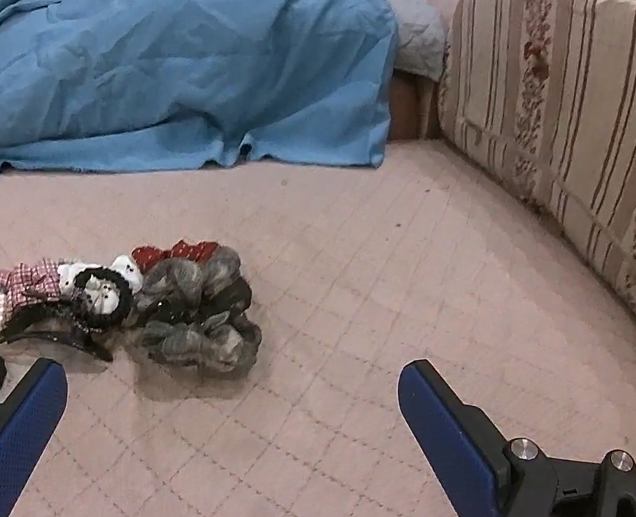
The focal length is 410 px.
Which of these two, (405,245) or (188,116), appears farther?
(188,116)

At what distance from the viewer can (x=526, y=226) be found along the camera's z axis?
51.2 cm

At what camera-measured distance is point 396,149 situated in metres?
0.691

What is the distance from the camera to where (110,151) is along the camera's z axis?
545mm

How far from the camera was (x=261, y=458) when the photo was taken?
0.229 meters

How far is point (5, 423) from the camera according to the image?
0.063m

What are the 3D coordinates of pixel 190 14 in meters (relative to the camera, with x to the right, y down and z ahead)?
(-0.176, -0.373, 0.508)

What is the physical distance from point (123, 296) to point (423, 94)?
66.7cm

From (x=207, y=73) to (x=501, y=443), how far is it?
60.0cm

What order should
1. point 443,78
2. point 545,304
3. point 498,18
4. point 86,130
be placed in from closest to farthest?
point 545,304, point 498,18, point 86,130, point 443,78

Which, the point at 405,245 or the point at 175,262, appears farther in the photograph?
the point at 405,245

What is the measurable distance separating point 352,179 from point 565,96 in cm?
32.5

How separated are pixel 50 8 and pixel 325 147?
636 millimetres

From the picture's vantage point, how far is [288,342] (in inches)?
12.42

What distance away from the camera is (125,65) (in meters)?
0.507

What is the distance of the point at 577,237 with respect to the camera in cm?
45.0

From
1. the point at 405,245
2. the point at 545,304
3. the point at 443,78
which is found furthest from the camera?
the point at 443,78

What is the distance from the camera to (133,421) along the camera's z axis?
0.235 meters

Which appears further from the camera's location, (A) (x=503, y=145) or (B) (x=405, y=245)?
(A) (x=503, y=145)

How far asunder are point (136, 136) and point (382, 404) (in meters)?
0.525

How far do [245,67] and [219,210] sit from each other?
0.252 m

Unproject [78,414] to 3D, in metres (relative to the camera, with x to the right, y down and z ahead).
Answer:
(-0.160, 0.112, 0.228)

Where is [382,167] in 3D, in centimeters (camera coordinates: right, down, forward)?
(10.2, -13.8, 60.7)
